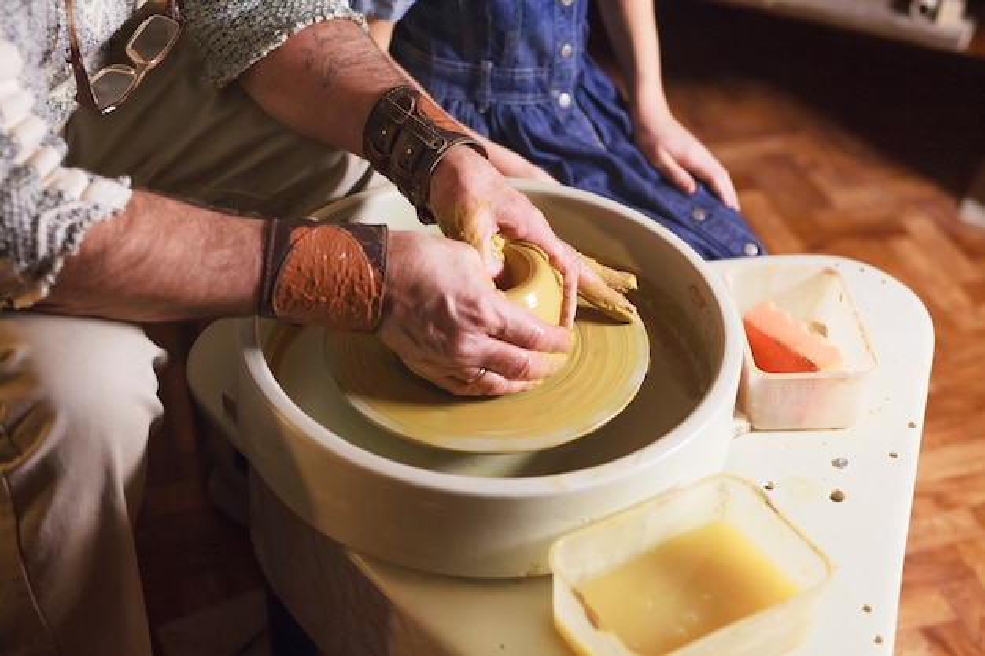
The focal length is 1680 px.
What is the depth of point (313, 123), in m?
1.44
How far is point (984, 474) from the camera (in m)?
1.80
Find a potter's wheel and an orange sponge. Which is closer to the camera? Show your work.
Potter's wheel: pixel (499, 485), depth: about 115.2 cm
Orange sponge: pixel (787, 343), depth: about 135.5 cm
Depths: 115.2 < 135.5
Closer to the camera: potter's wheel
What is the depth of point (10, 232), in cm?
112.1
